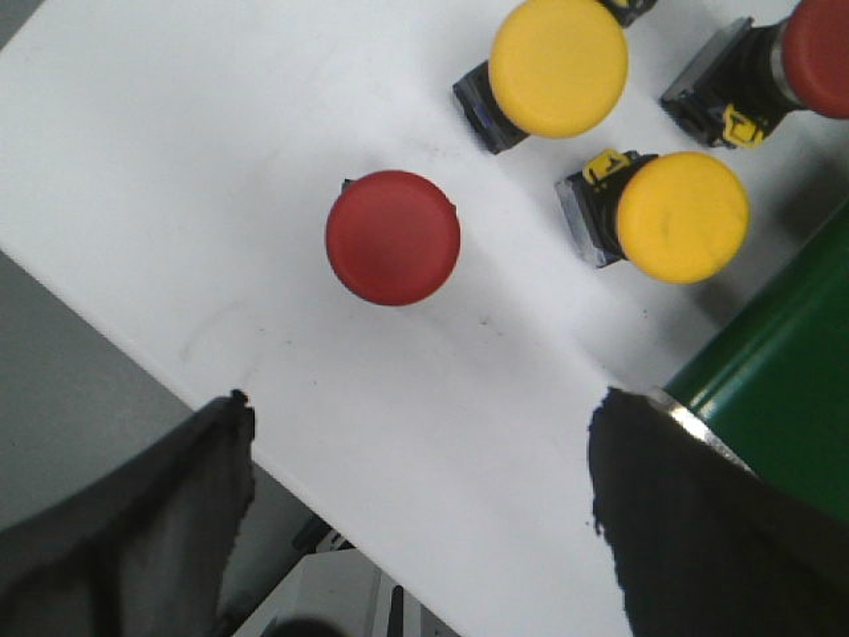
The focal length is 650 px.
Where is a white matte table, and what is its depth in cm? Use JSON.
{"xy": [200, 158], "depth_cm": 24.7}
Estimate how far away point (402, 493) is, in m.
0.273
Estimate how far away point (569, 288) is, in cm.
26.5
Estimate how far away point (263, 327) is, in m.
0.258
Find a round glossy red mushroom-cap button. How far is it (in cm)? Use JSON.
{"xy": [391, 235], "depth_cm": 18.3}
